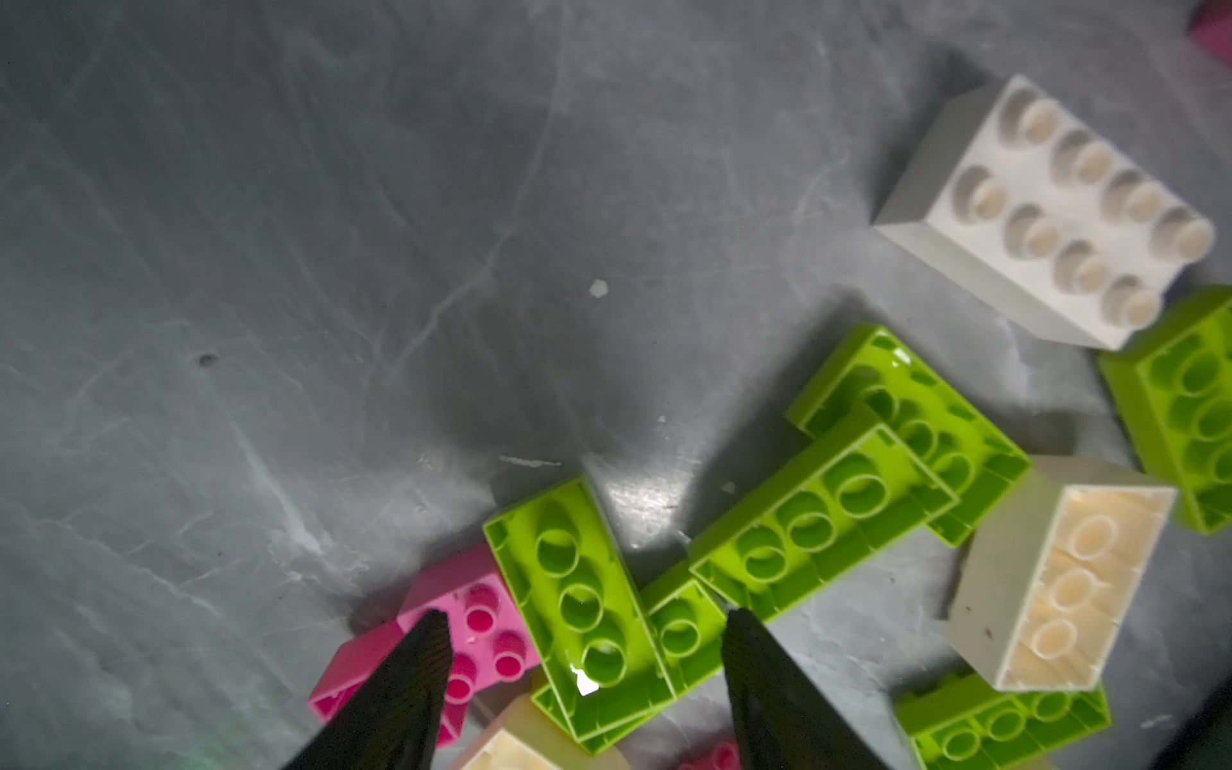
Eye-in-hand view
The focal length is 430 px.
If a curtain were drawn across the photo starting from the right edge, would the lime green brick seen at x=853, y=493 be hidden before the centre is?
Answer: yes
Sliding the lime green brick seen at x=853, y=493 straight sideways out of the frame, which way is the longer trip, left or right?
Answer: left
